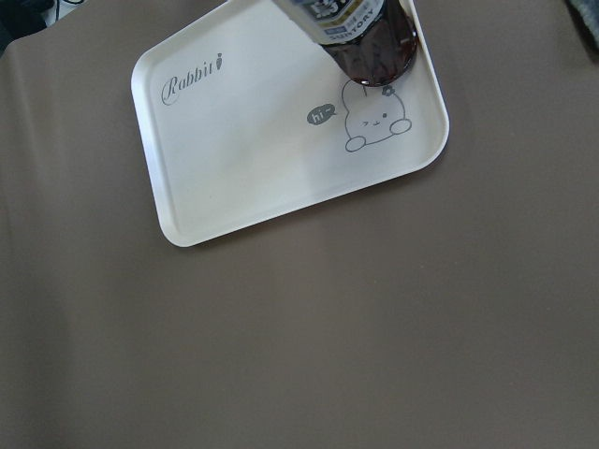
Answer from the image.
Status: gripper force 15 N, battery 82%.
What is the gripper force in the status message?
15 N
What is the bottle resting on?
The white rabbit tray
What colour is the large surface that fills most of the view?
The surface is greyish brown.
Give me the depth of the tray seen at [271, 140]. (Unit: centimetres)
41.7 cm
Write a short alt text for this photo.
A bottle of dark liquid stands on a white tray with a rabbit drawing, on a brown surface.
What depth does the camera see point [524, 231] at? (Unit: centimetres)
32.5 cm
